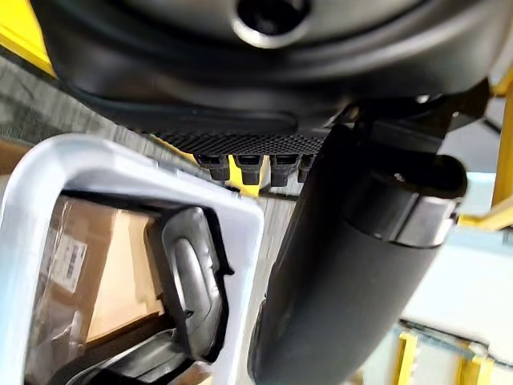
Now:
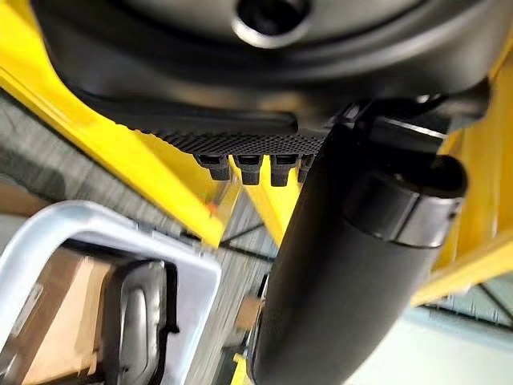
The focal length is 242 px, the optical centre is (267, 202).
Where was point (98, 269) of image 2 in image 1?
[136, 222]
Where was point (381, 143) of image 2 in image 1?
on the gripper
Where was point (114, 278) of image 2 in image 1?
[154, 229]
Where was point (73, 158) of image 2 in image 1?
[96, 120]
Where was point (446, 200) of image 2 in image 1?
on the gripper
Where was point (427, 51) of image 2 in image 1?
on the gripper
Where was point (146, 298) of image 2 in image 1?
[193, 246]
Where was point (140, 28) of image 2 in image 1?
on the gripper
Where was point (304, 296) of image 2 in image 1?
on the gripper
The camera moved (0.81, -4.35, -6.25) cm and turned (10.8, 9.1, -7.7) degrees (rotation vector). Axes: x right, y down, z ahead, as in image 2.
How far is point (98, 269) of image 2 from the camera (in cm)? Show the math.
Same point in image 1: (136, 222)
Lens distortion: small
Corrected for the turn = (136, 222) rotated by (-10.8, -9.1, 7.7) degrees = (71, 251)
Disparity in x = 71 - 98 = -27 px
Pixels from centre = 71 - 267 = -196 px
Depth = (focal length · move right - pixels from centre · move ahead) / disparity = (242 · 0.81 - (-196) · (-6.25)) / (-27) = (196.02 - 1225) / (-27) = -1028.98 / (-27) = 38.1 cm
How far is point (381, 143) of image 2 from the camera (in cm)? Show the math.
Same point in image 1: it moves with the camera, so can't triangulate
Depth by eye ≈ 6.9 cm
